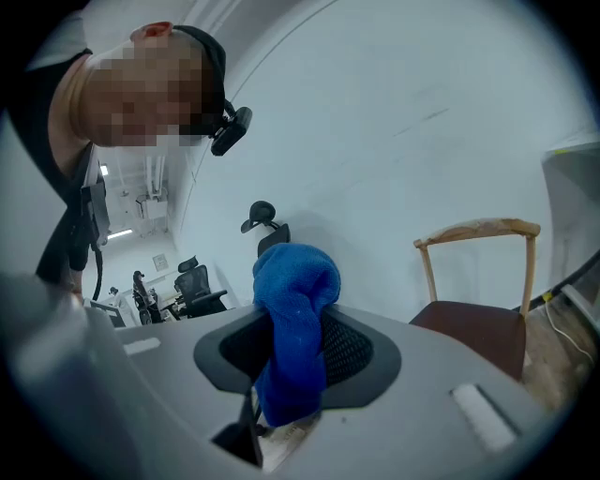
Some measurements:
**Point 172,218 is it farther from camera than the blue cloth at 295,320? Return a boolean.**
True

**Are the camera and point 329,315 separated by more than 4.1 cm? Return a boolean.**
True

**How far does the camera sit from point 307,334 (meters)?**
0.085

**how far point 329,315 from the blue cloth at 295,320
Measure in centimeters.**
2.2

